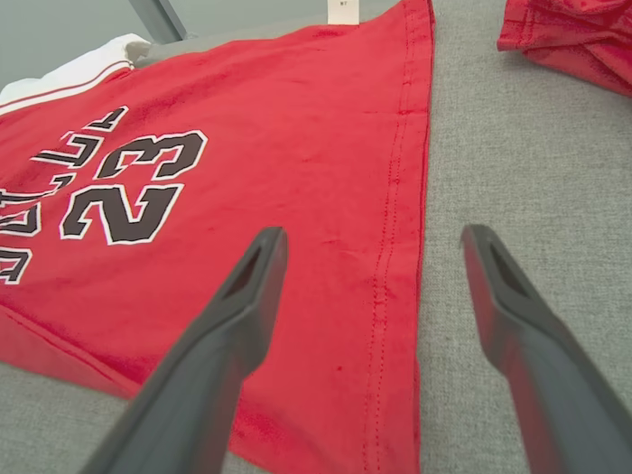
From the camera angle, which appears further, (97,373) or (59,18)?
(59,18)

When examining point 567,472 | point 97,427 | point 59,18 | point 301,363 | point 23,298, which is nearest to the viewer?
point 567,472

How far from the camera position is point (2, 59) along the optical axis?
37.38 inches

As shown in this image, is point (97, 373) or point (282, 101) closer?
point (97, 373)

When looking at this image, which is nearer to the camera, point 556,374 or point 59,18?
point 556,374

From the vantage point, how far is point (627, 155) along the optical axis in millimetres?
184

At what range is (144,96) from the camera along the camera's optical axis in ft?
1.157

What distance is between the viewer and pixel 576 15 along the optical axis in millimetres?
199

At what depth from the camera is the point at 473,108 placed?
9.12 inches

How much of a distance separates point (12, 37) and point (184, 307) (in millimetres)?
964

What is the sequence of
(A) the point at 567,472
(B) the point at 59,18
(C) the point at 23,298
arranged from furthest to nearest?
(B) the point at 59,18 > (C) the point at 23,298 > (A) the point at 567,472

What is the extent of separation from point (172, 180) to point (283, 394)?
154 mm

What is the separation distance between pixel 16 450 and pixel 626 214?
0.932ft

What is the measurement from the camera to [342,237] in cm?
20.3

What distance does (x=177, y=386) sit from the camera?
0.224 feet

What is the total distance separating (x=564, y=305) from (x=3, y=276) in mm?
291

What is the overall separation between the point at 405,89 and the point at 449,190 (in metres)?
0.083

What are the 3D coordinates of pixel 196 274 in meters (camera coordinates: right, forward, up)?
(-0.057, 0.222, -0.018)

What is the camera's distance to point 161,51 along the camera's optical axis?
0.455 m

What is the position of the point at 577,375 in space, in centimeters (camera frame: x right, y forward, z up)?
(4.1, 6.7, -2.2)

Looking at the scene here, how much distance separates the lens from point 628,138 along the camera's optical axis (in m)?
0.189

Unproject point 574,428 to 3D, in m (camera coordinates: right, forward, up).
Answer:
(0.037, 0.062, -0.027)

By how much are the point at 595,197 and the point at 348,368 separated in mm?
124
